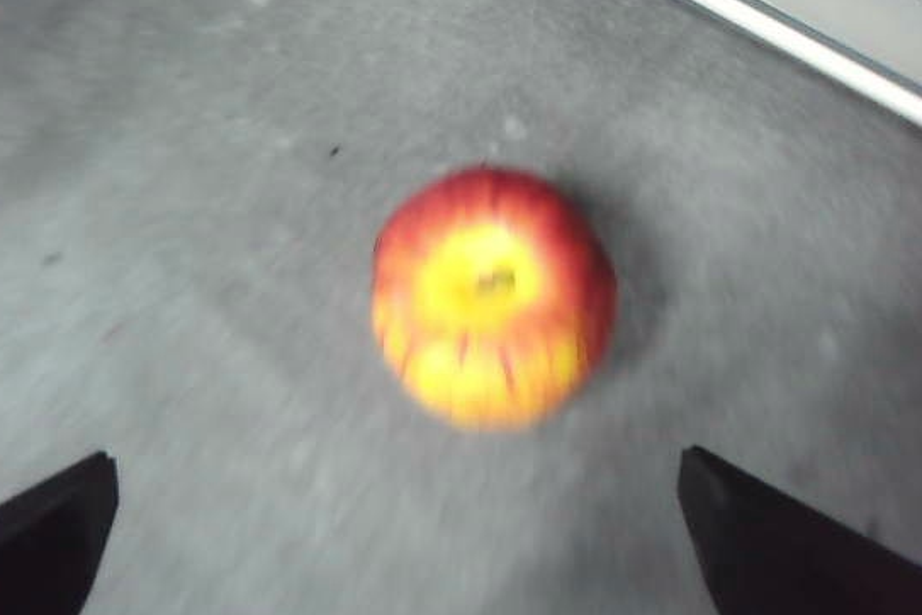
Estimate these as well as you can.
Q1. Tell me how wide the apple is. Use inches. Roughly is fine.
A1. The physical width of the apple comes out to 3 inches.

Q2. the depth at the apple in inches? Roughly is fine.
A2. The distance from the camera to the apple is 8 inches.

